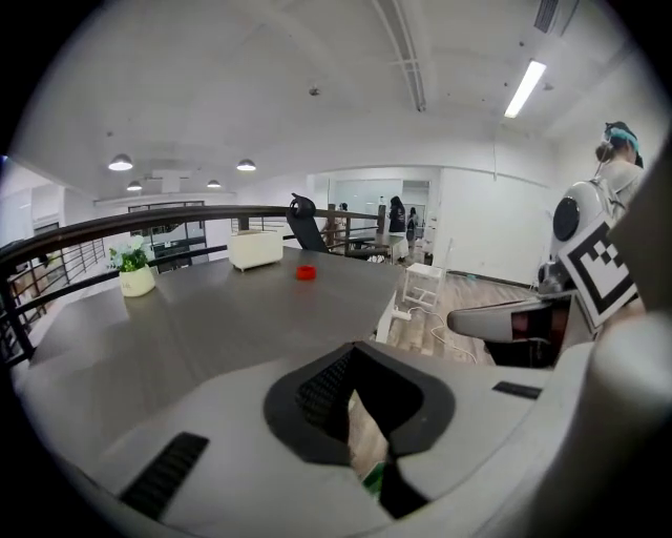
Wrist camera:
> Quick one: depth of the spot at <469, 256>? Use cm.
~265.4 cm.
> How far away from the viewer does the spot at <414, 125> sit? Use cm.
~229.9 cm.
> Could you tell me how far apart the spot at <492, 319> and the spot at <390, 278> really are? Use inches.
~17.8 in.
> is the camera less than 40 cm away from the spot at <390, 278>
No.
